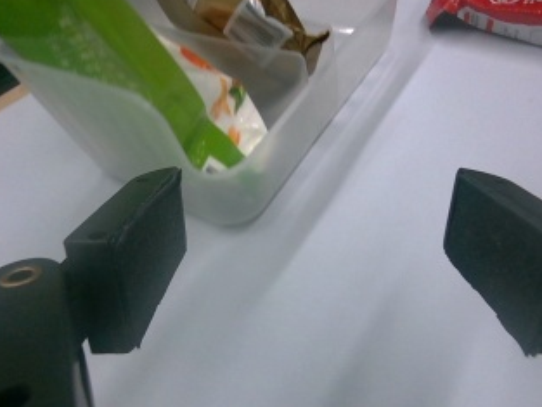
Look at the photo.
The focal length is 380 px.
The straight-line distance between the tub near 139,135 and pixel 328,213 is 10.4 cm.
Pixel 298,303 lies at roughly 17.7 cm from the camera.
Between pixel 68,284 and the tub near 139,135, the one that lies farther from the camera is the tub near 139,135.
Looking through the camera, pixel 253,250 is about 20.0 cm away.
